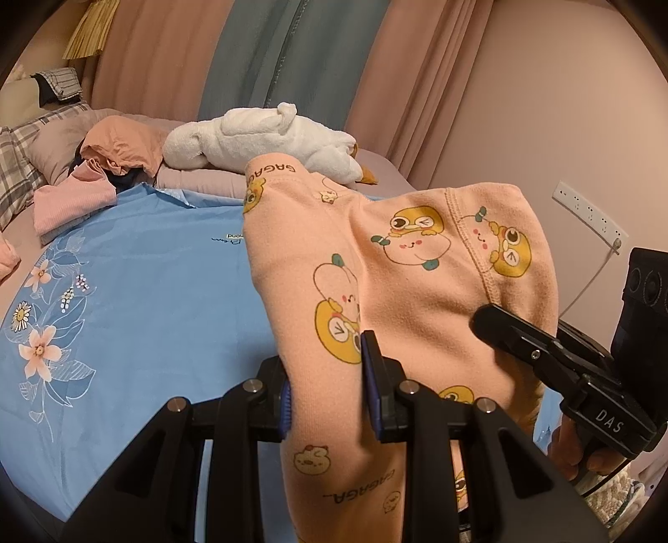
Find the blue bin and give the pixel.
The camera can't see the blue bin from here.
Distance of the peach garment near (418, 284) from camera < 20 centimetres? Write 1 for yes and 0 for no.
1
